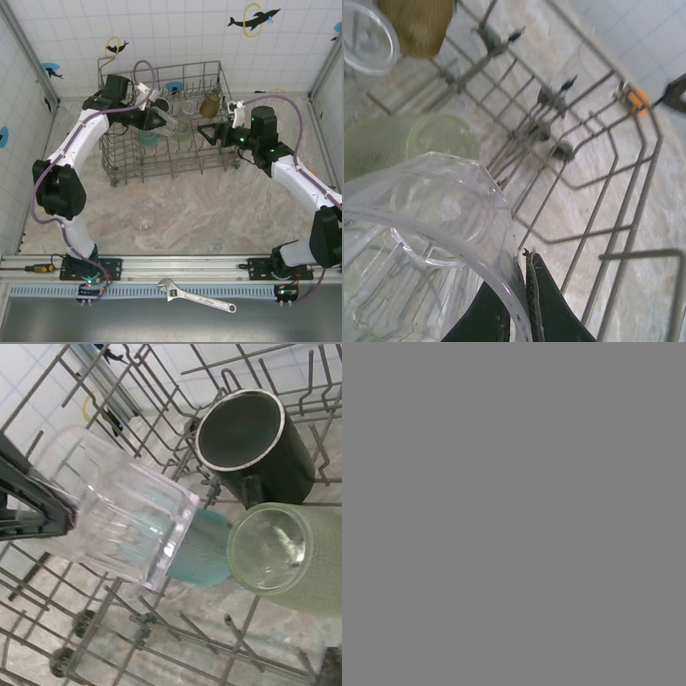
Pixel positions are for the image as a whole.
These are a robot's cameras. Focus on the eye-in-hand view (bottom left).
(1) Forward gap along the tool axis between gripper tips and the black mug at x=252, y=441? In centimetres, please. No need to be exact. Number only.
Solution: 25
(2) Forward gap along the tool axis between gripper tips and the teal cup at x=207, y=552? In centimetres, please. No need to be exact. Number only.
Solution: 25
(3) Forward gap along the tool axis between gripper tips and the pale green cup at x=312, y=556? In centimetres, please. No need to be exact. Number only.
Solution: 13
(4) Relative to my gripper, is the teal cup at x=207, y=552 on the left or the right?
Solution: right
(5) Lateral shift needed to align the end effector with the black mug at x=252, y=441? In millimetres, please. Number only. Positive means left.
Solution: -85
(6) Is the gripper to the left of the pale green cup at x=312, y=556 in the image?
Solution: yes
